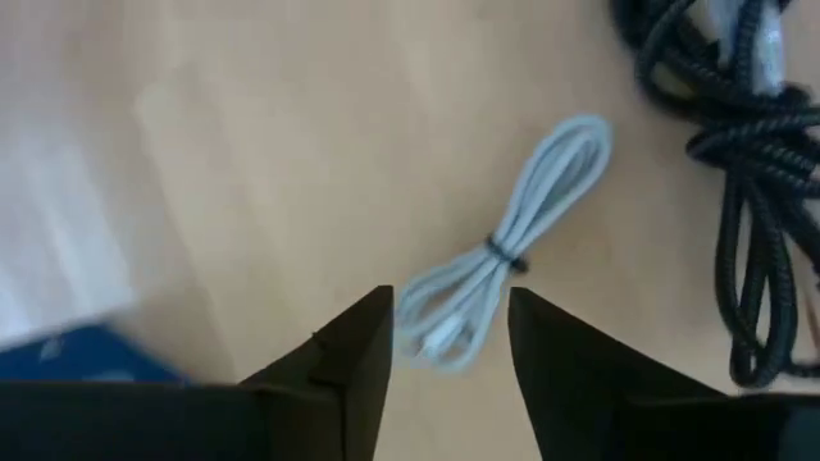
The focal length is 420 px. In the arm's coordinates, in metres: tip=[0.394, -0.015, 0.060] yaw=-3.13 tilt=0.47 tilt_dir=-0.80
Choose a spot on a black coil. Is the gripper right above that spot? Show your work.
Black coil: pixel (752, 141)
Spot straight below the gripper: (485, 282)
Offset right in the picture ≈ 0.083 m
Offset up in the picture ≈ 0.047 m
Picture right, in the arm's axes = (cos(yaw), sin(yaw)) = (cos(-3.13), sin(-3.13)) = (-1.000, -0.012)
Picture up, in the arm's axes = (-sin(yaw), cos(yaw)) = (0.012, -1.000)
Move = offset right × picture right + offset up × picture up = 0.083 × (-1.000, -0.012) + 0.047 × (0.012, -1.000) = (-0.082, -0.048) m
New position = tip + move = (0.394, -0.015) + (-0.082, -0.048) = (0.312, -0.063) m
Distance to move = √((-0.082)² + (-0.048)²) = 0.095 m
Lined up (within 0.02 m)? 0.095 ≥ 0.02, so no
